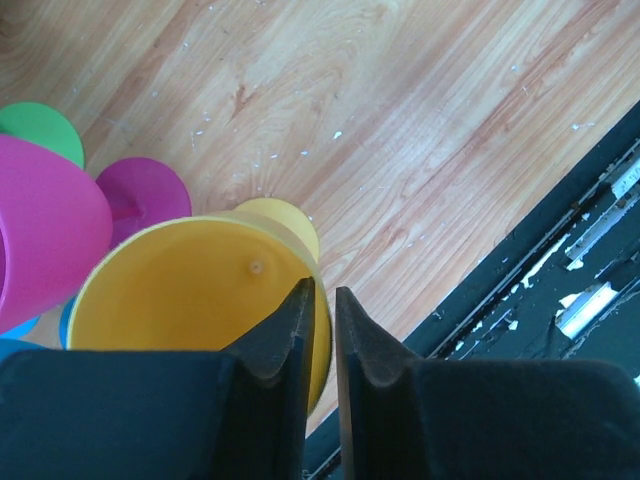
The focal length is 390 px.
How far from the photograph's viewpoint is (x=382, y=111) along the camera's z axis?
0.268 m

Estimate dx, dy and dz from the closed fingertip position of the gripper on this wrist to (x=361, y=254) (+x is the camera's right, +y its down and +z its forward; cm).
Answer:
(2.6, -1.1, 13.4)

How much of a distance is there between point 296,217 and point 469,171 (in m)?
0.126

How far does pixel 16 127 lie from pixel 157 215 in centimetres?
11.6

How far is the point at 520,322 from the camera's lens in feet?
0.946

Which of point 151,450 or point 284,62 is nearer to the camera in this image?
point 151,450

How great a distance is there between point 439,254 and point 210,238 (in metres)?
0.170

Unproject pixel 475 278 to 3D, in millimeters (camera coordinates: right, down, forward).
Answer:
(111, 26, 289)

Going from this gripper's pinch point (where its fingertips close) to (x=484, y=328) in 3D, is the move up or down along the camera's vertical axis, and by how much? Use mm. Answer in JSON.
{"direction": "down", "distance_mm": 45}

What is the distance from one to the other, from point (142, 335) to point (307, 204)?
152 millimetres

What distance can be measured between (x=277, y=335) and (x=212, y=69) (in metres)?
0.235

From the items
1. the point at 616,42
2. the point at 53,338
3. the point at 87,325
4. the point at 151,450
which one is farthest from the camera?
the point at 53,338

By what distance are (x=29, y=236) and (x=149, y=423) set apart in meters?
0.126

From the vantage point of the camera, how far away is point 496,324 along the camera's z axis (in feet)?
0.950

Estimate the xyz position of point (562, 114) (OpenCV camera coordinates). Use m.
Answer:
(0.163, -0.089, 0.266)

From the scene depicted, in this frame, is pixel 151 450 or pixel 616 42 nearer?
pixel 151 450

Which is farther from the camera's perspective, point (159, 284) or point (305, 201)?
point (305, 201)

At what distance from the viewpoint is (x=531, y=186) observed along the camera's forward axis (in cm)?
27.4

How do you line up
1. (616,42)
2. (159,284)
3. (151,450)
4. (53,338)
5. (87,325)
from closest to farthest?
(151,450)
(87,325)
(159,284)
(616,42)
(53,338)

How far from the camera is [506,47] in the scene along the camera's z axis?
261mm

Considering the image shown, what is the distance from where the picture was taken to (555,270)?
283mm

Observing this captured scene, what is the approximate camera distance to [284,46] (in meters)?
0.264

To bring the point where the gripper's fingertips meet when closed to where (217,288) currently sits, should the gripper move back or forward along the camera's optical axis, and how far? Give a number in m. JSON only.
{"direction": "forward", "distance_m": 0.043}

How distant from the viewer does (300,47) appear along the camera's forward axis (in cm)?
26.3

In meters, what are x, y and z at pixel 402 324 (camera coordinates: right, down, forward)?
(0.057, 0.060, 0.290)

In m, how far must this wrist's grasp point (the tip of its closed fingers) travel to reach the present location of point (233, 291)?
0.069

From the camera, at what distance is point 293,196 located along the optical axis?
0.912 ft
